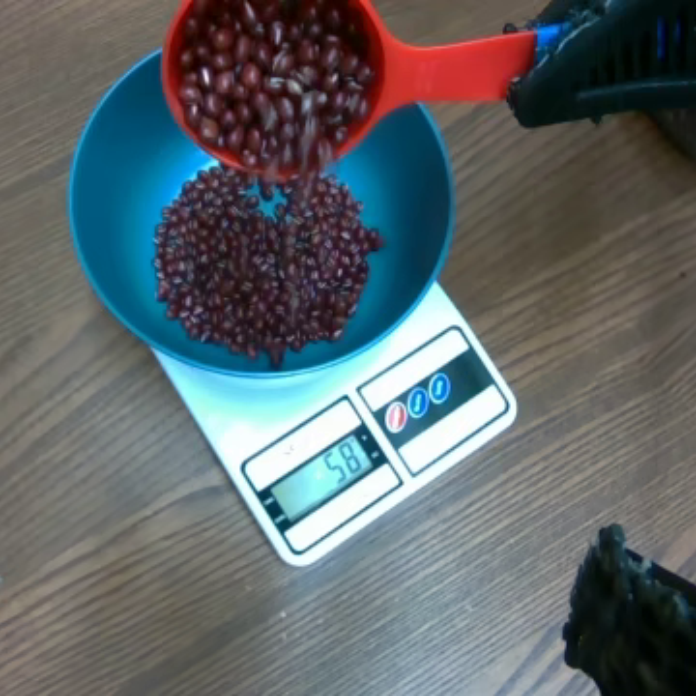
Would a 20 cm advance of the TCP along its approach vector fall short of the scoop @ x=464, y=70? no
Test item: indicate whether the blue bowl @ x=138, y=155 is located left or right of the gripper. left
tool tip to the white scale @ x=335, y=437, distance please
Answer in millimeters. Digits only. 235
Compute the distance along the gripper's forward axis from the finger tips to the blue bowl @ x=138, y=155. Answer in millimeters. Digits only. 250
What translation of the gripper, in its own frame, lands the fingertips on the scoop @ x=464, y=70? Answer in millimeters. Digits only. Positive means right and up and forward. [52, 65, 128]
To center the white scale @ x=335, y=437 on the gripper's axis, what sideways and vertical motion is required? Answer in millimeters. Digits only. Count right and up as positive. [25, -114]
